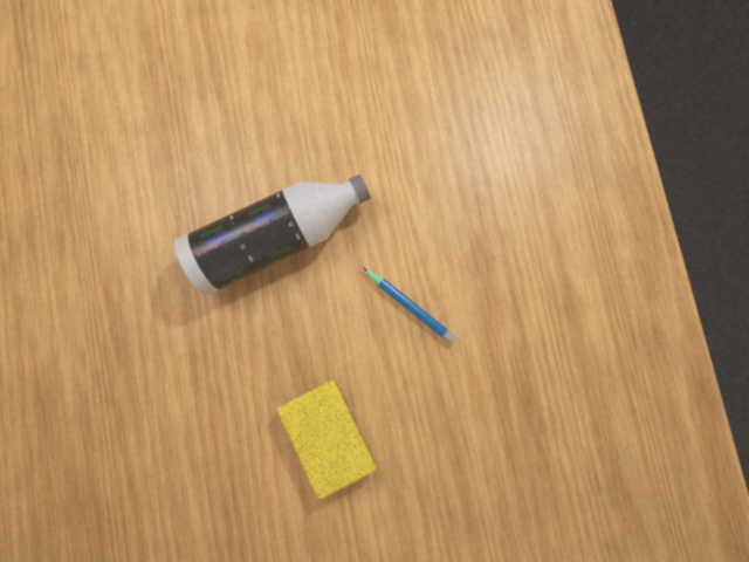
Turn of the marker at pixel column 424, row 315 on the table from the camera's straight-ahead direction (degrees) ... 52
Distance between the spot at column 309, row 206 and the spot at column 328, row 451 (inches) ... 10
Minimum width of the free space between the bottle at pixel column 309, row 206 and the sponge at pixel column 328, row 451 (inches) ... 6
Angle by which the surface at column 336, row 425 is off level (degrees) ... 0
